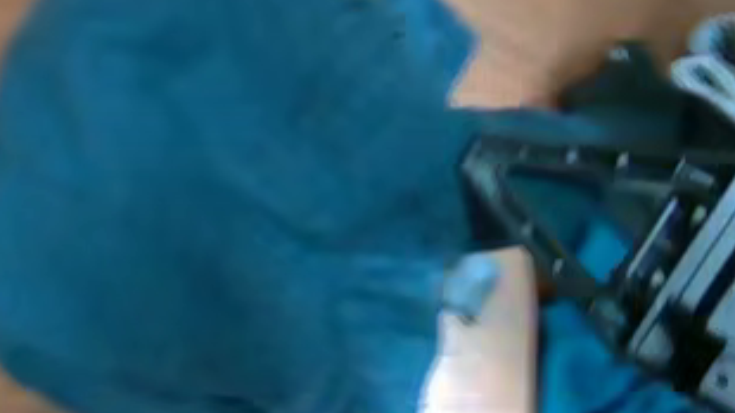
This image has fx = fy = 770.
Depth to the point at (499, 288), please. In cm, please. 49.4 cm
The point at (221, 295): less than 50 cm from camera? Yes
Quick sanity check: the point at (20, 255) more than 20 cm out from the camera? Yes
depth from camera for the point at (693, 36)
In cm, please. 62.9 cm
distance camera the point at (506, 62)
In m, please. 0.513 m
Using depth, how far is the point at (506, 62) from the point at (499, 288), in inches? 5.7 in
